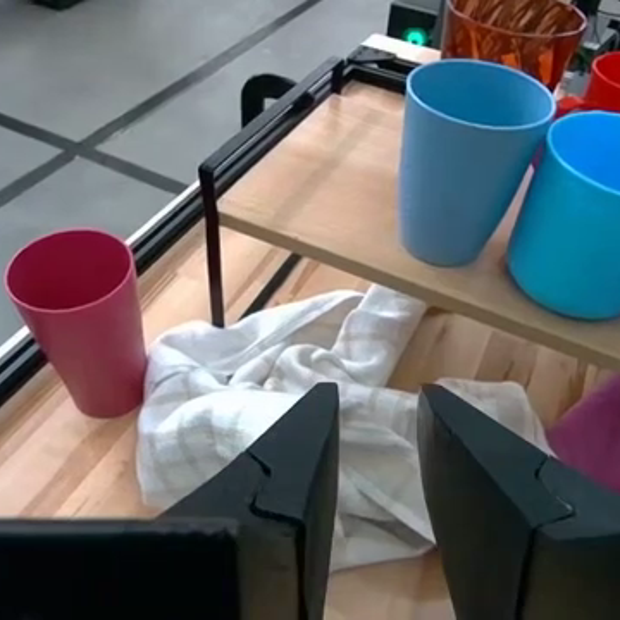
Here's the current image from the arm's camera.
(1) What is the real-world size of the blue mug at (479,105) at its longest (m)?
Solution: Looks like 0.116 m.
(2) How far from the blue mug at (479,105) is the white cloth at (250,355) (m)?
Solution: Around 0.248 m.
(3) I'm about to grab the blue mug at (479,105). How wide is it (m)?
Solution: Looks like 0.066 m.
(4) Which of the white cloth and the blue mug at (479,105) is at the greater distance from the camera?
Solution: The white cloth is further.
